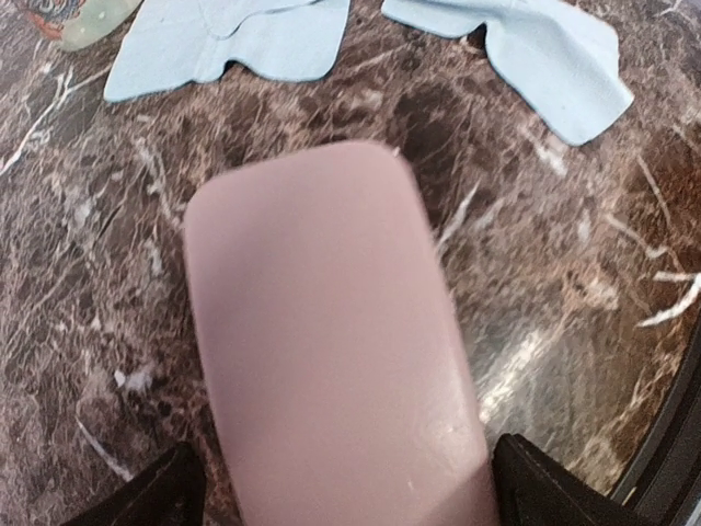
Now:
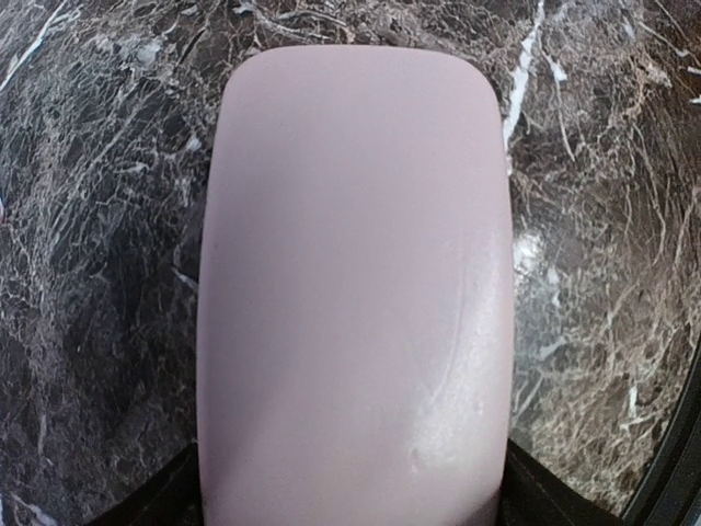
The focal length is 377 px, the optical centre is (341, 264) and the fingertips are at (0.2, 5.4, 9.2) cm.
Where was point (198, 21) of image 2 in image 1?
[120, 192]
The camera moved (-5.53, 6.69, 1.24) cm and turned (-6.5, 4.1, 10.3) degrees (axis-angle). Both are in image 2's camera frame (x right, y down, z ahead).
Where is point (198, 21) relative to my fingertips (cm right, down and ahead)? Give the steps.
In image 1: (120, 192)
Lens distortion: too large to triangulate
Depth by eye ≈ 11.9 cm
Right of the camera ≈ -5.6 cm
Down from the camera ≈ -9.5 cm
Offset = (right, down, depth) − fingertips = (-5.6, -9.5, 11.9) − (0.2, 5.4, 9.2) = (-5.8, -14.9, 2.7) cm
Between the fingers? no
